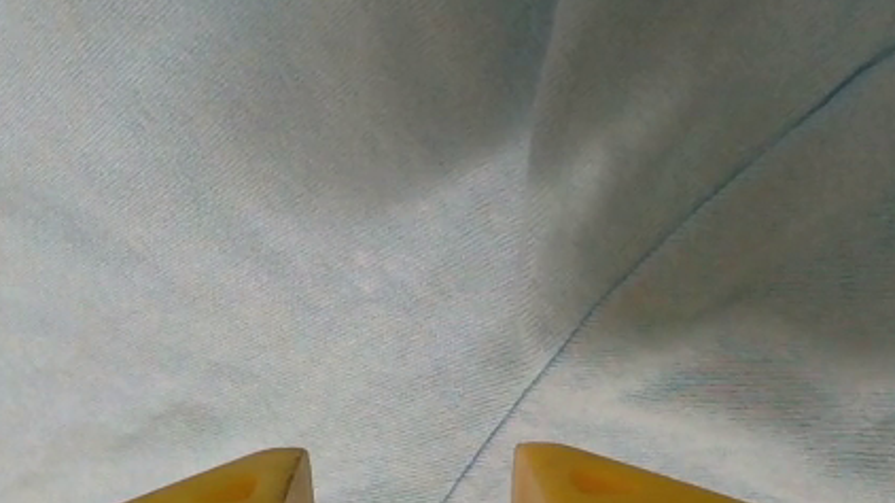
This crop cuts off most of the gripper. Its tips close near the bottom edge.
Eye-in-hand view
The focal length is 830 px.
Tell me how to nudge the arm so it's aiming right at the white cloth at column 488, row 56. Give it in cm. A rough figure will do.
1 centimeter to the right; 4 centimeters up
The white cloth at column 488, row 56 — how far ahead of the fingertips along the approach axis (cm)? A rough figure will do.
3 centimeters
